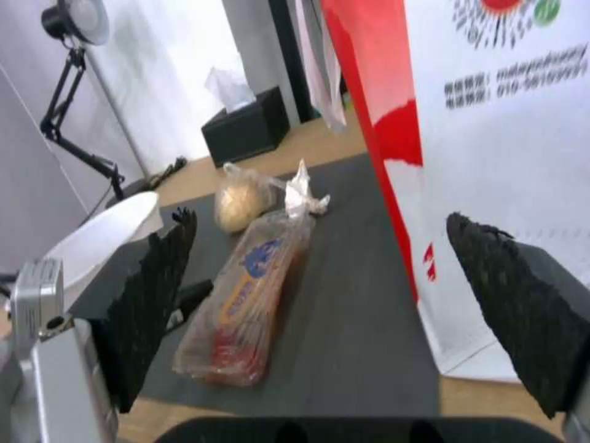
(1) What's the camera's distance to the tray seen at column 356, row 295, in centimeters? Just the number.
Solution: 32.2
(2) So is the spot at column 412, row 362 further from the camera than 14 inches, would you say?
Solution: No
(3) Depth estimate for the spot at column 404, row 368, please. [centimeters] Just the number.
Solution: 24.9
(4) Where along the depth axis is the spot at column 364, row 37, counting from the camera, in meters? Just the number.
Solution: 0.197
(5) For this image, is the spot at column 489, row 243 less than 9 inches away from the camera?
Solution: Yes
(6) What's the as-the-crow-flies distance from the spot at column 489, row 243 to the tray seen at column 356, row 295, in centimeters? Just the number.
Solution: 23.1
